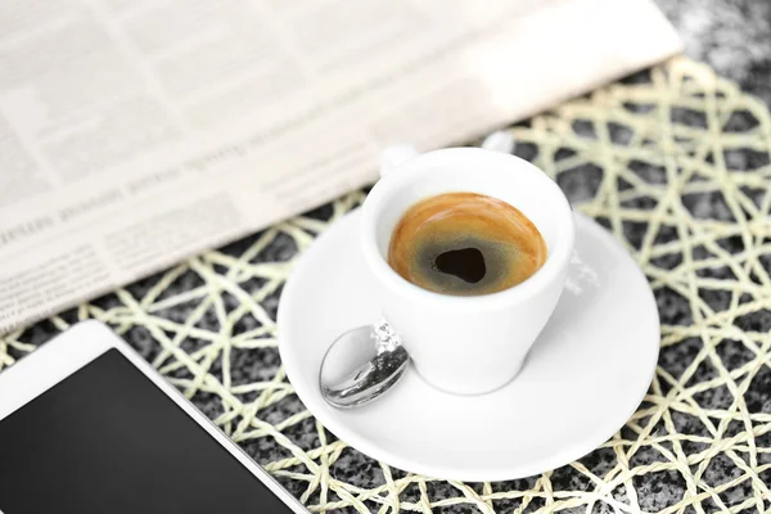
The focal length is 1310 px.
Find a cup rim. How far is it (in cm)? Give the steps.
Position in the image: (450, 300)
Opposite edges: (360, 225), (571, 246)
Apparent size = √((571 - 360)² + (246 - 225)²) = 212 px
Real size ≈ 6.1 cm
Depth = focal length × real size / apparent size = 1310 × 6.1 / 212 = 37.7 cm
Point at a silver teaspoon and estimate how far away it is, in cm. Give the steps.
Position in the image: (361, 365)
Opposite edges: (324, 397), (397, 336)
Apparent size = √((397 - 324)² + (397 - 336)²) = 95 px
Real size ≈ 3.0 cm
Depth = focal length × real size / apparent size = 1310 × 3.0 / 95 = 41.4 cm
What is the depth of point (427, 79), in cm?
51.6
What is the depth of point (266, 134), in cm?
50.3
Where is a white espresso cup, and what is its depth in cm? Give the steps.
Position in the image: (473, 320)
Opposite edges: (465, 148), (470, 392)
Apparent size = √((470 - 465)² + (392 - 148)²) = 244 px
Real size ≈ 7.3 cm
Depth = focal length × real size / apparent size = 1310 × 7.3 / 244 = 39.2 cm
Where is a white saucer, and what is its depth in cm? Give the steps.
Position in the image: (509, 416)
Opposite edges: (283, 360), (653, 373)
Apparent size = √((653 - 283)² + (373 - 360)²) = 370 px
Real size ≈ 11.8 cm
Depth = focal length × real size / apparent size = 1310 × 11.8 / 370 = 41.8 cm
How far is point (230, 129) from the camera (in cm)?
50.3
